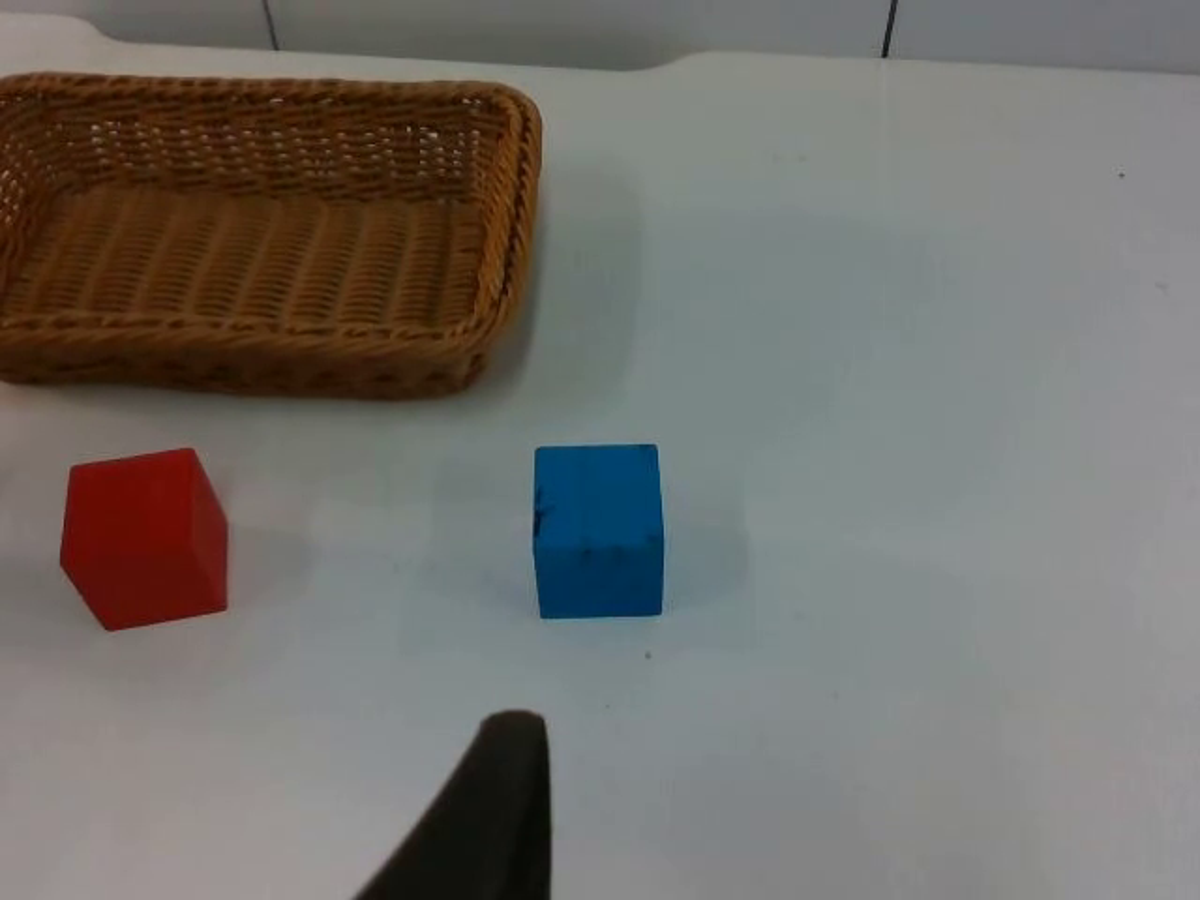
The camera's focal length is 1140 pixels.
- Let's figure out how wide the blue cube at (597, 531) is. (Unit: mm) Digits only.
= 49
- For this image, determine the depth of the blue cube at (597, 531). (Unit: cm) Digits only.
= 42.2
